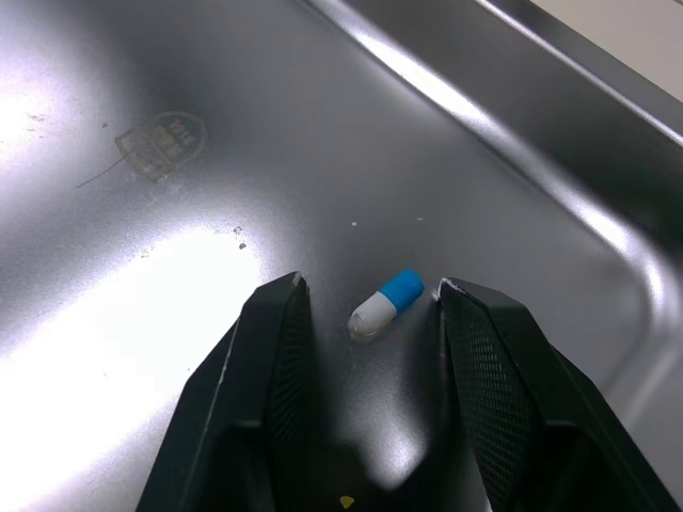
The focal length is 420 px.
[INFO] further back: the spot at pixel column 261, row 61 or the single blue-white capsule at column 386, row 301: the spot at pixel column 261, row 61
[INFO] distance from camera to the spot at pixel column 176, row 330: 10 centimeters
